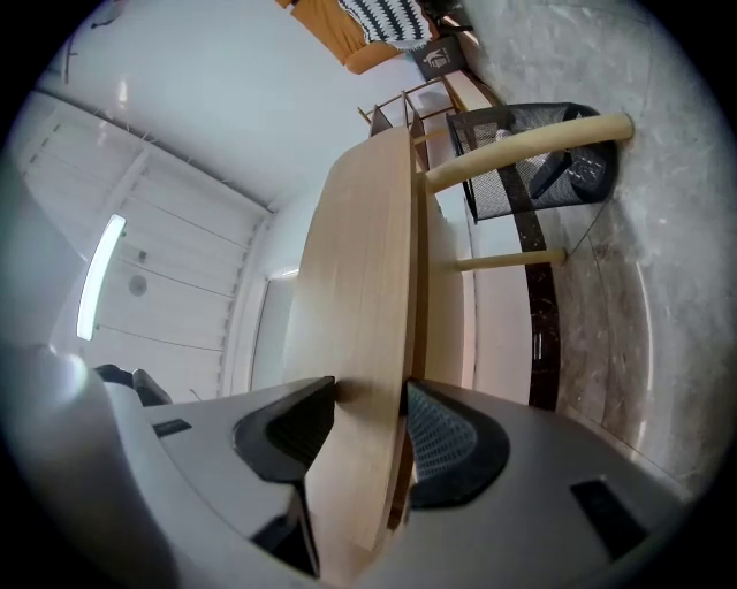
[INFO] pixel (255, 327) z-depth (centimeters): 197.1
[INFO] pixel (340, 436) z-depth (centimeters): 9.9
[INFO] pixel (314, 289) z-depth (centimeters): 13.3
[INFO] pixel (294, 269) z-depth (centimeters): 173.5
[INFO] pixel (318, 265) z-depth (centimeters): 13.8
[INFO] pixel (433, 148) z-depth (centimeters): 89.8
